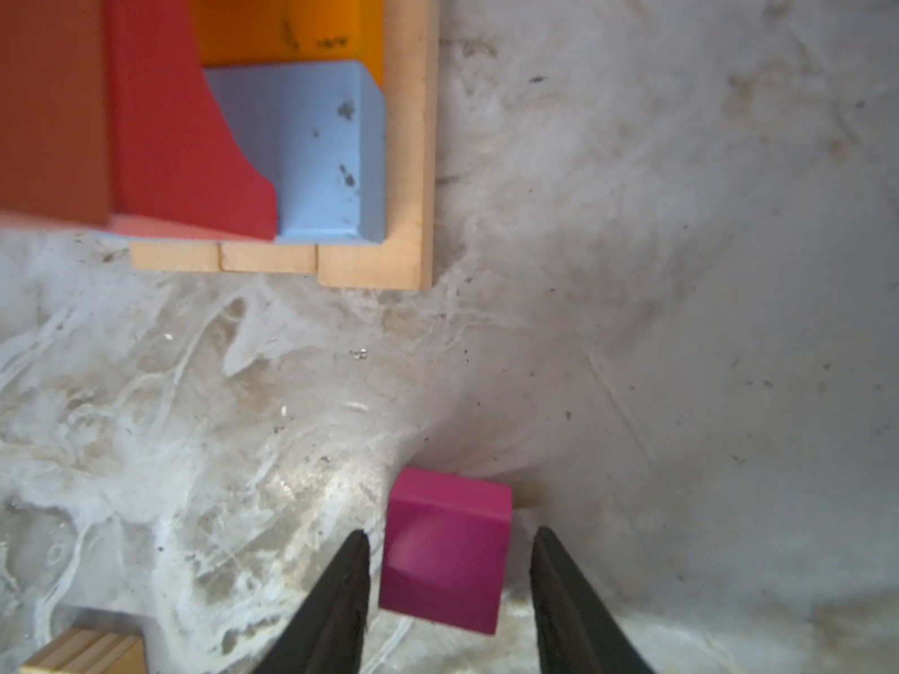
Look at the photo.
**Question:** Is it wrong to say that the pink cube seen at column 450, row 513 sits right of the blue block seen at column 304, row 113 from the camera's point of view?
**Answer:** No

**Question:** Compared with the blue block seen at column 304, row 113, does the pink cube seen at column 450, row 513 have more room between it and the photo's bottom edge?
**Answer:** No

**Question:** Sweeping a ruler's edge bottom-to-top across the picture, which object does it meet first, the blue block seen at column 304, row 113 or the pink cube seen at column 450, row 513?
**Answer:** The pink cube

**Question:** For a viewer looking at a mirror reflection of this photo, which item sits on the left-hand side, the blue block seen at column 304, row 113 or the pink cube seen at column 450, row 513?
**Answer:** The pink cube

